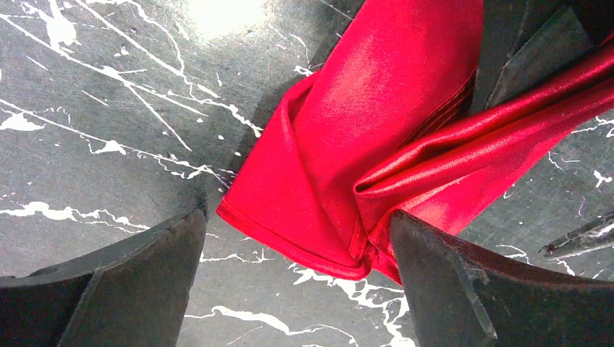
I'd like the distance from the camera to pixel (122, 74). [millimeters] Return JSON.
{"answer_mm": 123}
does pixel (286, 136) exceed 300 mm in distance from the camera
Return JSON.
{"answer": false}
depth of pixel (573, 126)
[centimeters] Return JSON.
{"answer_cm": 11.4}
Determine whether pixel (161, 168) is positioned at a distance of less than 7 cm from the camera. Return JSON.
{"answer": false}
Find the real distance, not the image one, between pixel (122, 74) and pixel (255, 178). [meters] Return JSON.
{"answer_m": 0.067}
